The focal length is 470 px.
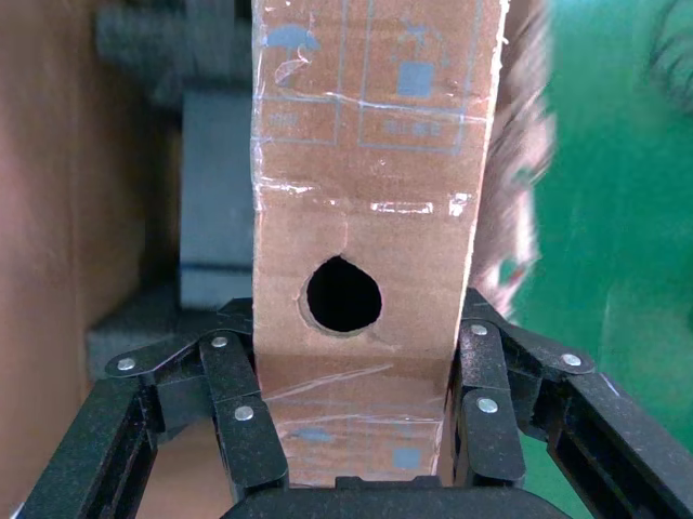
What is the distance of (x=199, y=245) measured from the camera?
44.1 centimetres

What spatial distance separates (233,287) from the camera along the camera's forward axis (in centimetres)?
44.0

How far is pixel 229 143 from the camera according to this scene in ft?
1.387

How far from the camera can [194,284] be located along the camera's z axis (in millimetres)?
438

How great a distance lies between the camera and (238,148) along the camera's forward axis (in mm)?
425

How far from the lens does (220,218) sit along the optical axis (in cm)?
43.8

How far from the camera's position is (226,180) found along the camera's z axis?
43.1 centimetres

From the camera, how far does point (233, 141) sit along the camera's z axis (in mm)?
423

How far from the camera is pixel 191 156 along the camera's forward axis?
0.423 m
